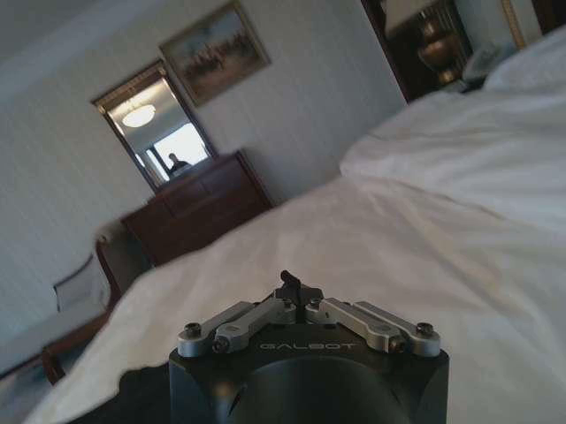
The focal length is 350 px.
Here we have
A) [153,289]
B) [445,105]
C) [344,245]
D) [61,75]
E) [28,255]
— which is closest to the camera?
[344,245]

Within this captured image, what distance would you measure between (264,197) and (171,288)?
1.871m

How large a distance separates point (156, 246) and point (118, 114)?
1.254m

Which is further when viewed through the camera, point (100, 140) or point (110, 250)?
point (100, 140)

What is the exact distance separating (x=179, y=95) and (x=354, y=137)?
164.7cm

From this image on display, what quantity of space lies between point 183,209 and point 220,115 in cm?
95.8

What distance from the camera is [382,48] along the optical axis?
3.091 metres

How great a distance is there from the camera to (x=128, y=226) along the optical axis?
9.539ft

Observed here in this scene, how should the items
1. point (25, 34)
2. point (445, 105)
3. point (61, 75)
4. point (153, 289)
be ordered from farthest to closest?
point (61, 75) → point (25, 34) → point (153, 289) → point (445, 105)

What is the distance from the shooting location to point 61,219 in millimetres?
3328

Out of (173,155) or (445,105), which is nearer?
(445,105)

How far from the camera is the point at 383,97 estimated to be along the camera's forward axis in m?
3.205

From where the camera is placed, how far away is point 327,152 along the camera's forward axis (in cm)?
330.5

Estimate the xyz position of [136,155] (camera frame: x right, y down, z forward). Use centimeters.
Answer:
(-131.6, -55.8, 319.8)

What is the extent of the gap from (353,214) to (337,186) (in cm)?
43.6

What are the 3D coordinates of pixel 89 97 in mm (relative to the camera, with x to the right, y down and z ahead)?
(-1698, -1060, 3090)

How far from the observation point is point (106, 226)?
8.984 feet

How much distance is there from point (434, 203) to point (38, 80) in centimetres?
358.0

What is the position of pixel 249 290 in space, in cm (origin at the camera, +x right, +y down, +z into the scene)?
(-6.4, 16.5, 76.2)

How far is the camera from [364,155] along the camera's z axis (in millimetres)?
1171

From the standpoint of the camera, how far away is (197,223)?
115.53 inches

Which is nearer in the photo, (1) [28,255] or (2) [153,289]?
(2) [153,289]

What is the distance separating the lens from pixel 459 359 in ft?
1.161
